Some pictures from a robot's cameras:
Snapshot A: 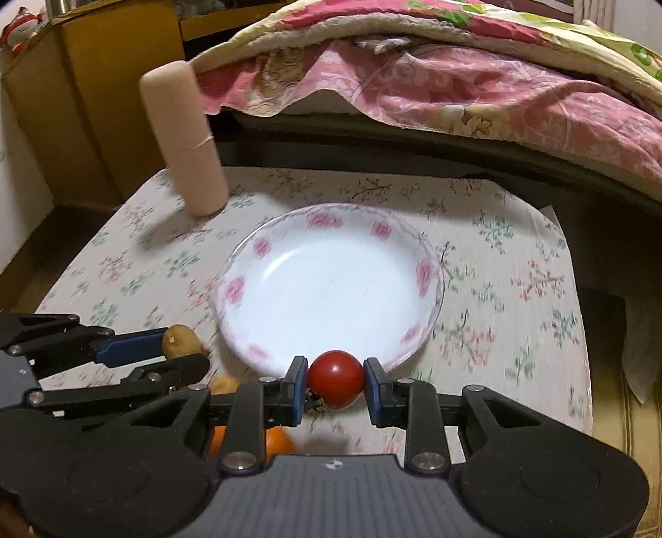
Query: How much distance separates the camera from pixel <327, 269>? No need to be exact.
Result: 29 centimetres
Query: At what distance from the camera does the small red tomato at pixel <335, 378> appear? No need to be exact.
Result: 13 centimetres
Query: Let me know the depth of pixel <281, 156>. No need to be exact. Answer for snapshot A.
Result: 39 centimetres
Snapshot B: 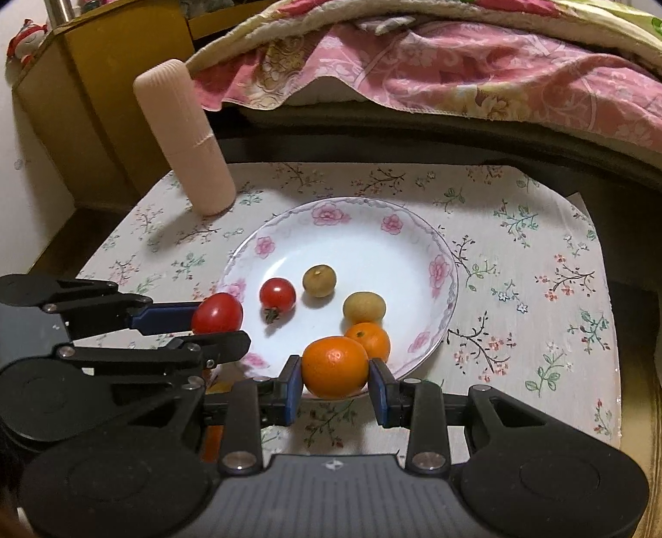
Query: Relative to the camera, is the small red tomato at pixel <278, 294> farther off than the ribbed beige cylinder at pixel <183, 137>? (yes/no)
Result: no
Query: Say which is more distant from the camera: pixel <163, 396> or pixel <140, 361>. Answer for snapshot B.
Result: pixel <140, 361>
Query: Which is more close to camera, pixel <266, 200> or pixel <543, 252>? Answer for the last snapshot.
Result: pixel <543, 252>
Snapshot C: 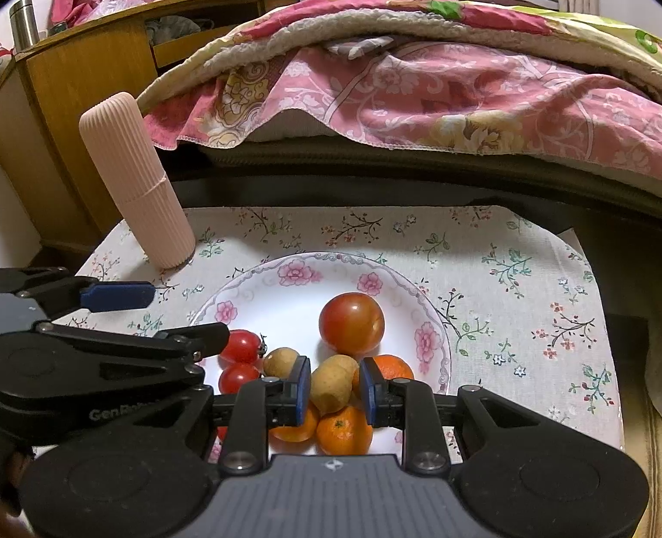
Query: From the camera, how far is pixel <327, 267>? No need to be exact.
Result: 25 centimetres
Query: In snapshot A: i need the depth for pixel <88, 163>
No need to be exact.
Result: 57 centimetres
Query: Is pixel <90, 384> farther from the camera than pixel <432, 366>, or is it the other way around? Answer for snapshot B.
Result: pixel <432, 366>
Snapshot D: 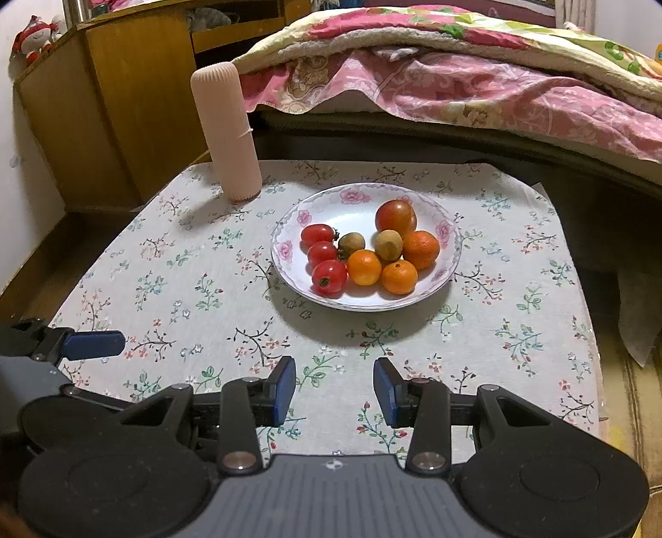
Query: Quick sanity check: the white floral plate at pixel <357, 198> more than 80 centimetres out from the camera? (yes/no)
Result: no
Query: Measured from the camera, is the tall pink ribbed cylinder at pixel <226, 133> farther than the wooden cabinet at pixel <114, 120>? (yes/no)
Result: no
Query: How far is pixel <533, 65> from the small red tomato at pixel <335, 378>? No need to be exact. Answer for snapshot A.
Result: 38 centimetres
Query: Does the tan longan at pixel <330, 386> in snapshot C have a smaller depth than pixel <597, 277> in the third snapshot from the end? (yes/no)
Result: yes
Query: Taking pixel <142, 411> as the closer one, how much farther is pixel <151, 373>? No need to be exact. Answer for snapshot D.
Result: 18 centimetres
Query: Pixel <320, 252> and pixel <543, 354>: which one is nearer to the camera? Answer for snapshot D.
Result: pixel <543, 354>
